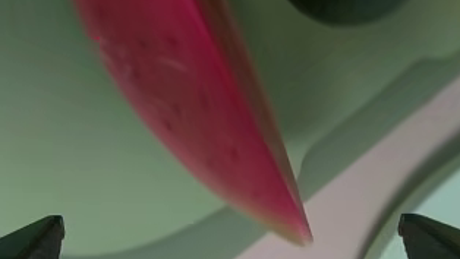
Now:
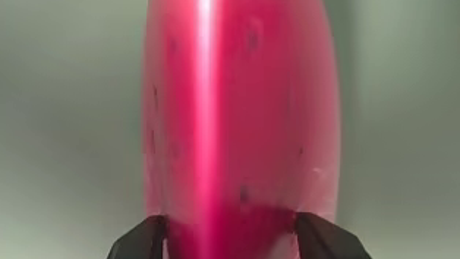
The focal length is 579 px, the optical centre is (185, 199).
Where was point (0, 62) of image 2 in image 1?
out of view
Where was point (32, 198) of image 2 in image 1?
out of view
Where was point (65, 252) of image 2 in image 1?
out of view
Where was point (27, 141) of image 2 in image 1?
out of view
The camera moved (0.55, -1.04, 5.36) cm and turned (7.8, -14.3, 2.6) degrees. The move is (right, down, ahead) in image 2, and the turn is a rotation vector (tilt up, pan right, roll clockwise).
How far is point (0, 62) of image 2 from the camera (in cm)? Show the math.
In image 1: out of view, so can't triangulate
Depth by eye ≈ 14.5 cm
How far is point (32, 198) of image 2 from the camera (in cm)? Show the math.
In image 1: out of view, so can't triangulate
Depth by eye ≈ 15.5 cm
